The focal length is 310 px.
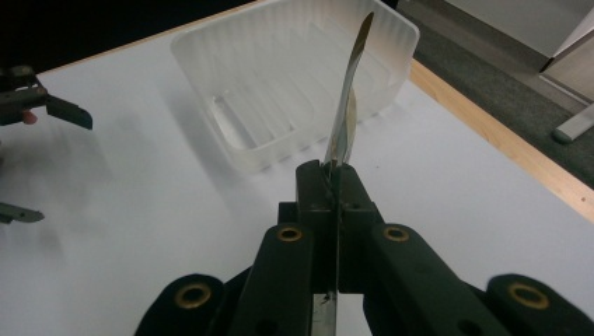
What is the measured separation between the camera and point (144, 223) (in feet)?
0.966

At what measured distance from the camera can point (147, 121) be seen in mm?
362

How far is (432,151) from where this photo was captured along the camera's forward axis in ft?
1.119

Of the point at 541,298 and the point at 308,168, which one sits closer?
the point at 541,298

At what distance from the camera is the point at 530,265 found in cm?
27.5

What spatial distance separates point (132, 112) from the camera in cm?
37.0

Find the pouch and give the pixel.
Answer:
(346,105)

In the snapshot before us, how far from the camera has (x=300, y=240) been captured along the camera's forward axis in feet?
0.235

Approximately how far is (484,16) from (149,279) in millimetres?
1747

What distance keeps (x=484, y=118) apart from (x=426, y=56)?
1.187 m

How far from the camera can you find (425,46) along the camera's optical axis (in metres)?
1.468

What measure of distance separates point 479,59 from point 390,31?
4.440 feet

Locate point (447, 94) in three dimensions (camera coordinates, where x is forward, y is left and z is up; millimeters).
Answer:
(419, -209, 101)

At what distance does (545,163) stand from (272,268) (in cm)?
42.1

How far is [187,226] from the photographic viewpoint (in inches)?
11.53

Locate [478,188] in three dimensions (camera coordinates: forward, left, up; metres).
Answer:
(0.317, -0.191, -0.022)

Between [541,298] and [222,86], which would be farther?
[222,86]

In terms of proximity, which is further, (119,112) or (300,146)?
(119,112)

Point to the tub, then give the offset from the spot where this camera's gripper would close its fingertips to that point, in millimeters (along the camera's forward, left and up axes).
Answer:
[294,77], offset (286, 11, 124)
